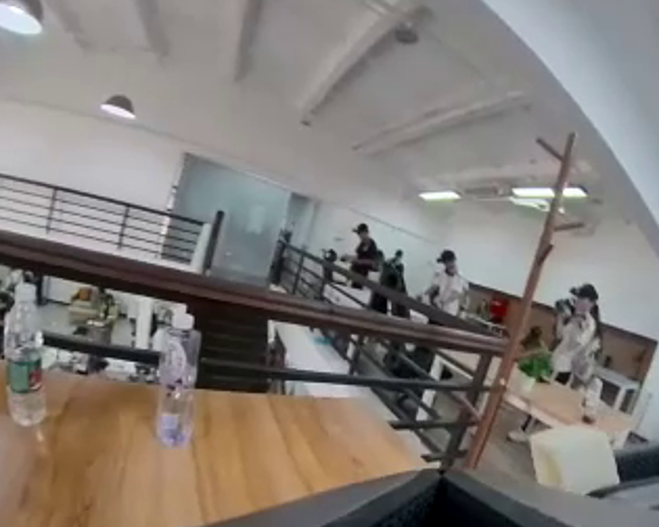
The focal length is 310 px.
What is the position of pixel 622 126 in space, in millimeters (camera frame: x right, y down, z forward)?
(1403, -797, 1118)

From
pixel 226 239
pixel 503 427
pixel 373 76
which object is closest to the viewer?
pixel 503 427

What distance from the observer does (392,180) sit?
611.1 centimetres

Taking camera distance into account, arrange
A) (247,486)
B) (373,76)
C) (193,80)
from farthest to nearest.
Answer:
(193,80) > (373,76) > (247,486)

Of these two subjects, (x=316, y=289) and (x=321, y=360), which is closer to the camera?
(x=321, y=360)

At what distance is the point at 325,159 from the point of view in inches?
238.37

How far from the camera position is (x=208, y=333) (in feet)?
14.964

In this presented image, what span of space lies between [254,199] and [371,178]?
7.405 feet

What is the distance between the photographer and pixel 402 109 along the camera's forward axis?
4.242 metres

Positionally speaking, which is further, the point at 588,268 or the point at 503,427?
the point at 588,268

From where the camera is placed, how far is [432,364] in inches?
73.42

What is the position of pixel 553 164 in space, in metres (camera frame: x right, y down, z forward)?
(2.710, -1.399, 3.296)

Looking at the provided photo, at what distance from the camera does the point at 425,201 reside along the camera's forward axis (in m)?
6.142

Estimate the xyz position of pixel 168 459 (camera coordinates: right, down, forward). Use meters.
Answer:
(-0.287, 0.303, 0.471)

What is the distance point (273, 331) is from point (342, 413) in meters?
4.693

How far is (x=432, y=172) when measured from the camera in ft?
18.071

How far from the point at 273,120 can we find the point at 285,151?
58.4cm

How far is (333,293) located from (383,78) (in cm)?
270.8

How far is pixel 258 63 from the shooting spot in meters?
4.677

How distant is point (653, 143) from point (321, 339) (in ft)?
11.186

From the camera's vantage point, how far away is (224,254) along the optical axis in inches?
241.66

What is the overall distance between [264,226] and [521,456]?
5.719 m

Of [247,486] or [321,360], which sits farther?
[321,360]
